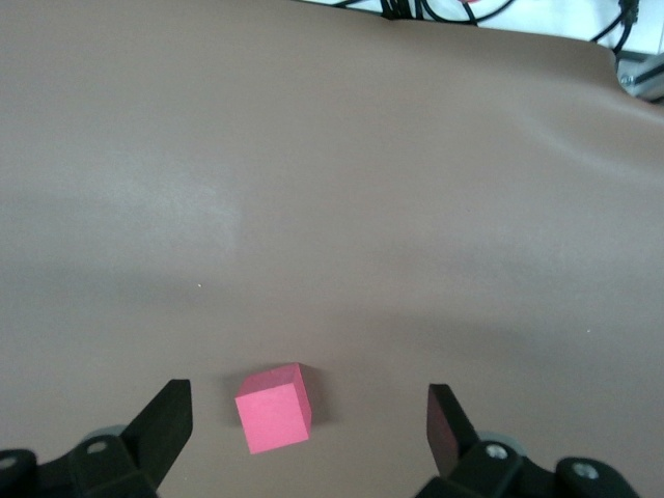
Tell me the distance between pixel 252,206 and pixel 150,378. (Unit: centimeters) The distance is about 22.3 cm.
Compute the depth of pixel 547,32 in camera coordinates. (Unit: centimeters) 42.4 cm.
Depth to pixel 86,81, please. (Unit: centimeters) 42.9 cm or so.
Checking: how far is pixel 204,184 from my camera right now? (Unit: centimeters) Maybe 43.6 cm.
